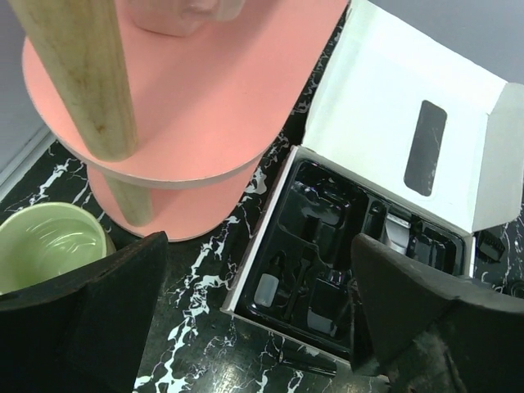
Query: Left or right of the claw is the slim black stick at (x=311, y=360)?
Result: right
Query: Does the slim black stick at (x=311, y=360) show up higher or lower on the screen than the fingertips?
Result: lower
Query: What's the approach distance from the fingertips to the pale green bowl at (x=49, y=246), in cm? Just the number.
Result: 8.8
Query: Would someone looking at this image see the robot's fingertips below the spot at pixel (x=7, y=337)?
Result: no
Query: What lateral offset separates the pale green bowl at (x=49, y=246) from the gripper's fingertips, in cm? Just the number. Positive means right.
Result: -21.6
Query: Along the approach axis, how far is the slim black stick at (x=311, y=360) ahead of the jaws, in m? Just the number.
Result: 0.015
